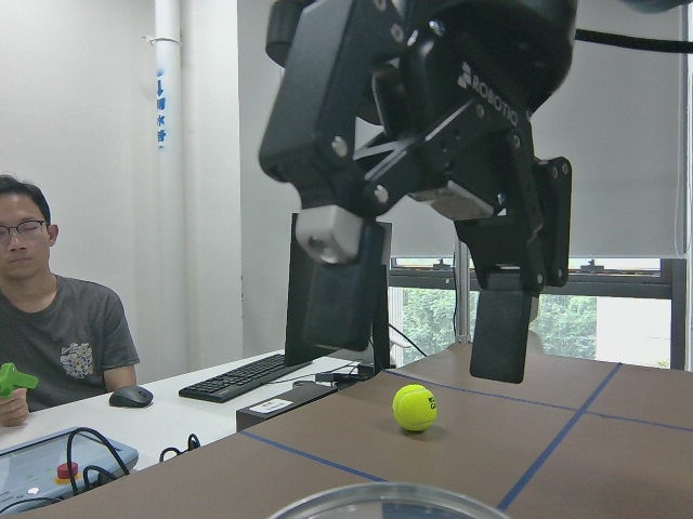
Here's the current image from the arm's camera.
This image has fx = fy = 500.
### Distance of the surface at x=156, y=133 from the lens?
2.60 m

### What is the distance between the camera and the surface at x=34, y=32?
2.17 m

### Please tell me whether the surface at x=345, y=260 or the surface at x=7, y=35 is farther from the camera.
the surface at x=7, y=35

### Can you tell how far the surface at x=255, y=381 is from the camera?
1.36 m

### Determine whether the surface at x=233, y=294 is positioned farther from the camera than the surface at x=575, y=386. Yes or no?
yes

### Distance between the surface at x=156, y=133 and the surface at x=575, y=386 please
2.35 m

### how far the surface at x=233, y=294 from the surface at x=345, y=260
2.37 m

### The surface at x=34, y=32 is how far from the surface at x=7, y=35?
0.11 m

